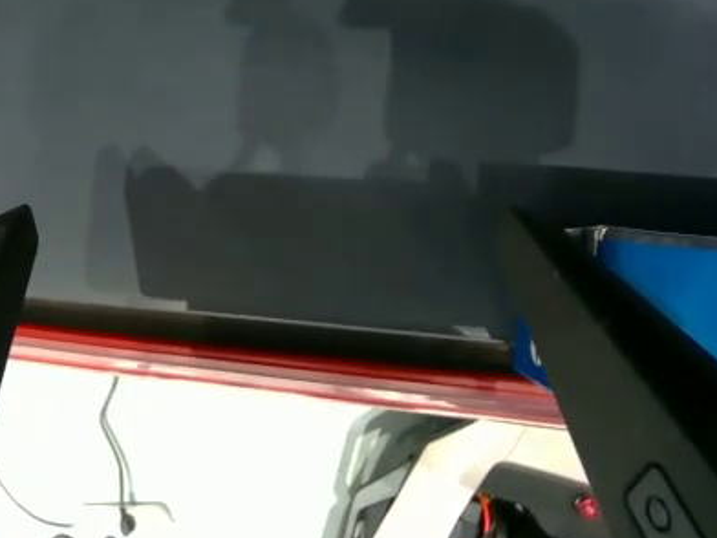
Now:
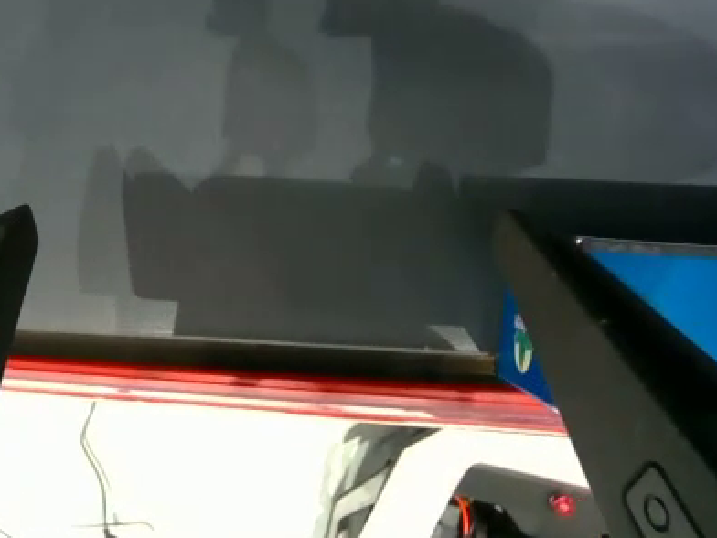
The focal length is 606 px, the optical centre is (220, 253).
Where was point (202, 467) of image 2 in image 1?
[219, 451]
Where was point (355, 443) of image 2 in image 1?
[375, 435]
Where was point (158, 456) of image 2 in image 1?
[176, 438]
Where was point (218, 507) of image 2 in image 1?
[234, 491]
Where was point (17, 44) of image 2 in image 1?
[111, 8]
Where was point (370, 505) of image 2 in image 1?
[390, 498]
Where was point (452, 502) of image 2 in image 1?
[474, 499]
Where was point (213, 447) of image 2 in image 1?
[231, 431]
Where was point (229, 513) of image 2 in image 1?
[245, 497]
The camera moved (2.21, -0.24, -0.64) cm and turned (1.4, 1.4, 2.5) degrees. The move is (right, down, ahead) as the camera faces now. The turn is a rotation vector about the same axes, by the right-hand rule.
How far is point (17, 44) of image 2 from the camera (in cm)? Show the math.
In image 1: (111, 8)
Lens distortion: small
Without the rotation = (111, 8) rotated by (-1.4, -1.4, -2.5) degrees = (87, 29)
Parallax in x = 87 - 17 = 70 px
Pixels from centre = 87 - 220 = -133 px
Depth = (focal length * move right - pixels from centre * move ahead) / parallax = (606 * 2.21 - (-133) * (-0.64)) / 70 = (1339.26 - 85.12) / 70 = 1254.14 / 70 = 17.9 cm
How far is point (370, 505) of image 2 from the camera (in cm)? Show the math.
In image 1: (390, 498)
Lens distortion: small
Without the rotation = (390, 498) rotated by (-1.4, -1.4, -2.5) degrees = (387, 506)
Parallax in x = 387 - 370 = 17 px
Pixels from centre = 387 - 220 = 167 px
Depth = (focal length * move right - pixels from centre * move ahead) / parallax = (606 * 2.21 - 167 * (-0.64)) / 17 = (1339.26 - (-106.88)) / 17 = 1446.14 / 17 = 85.1 cm
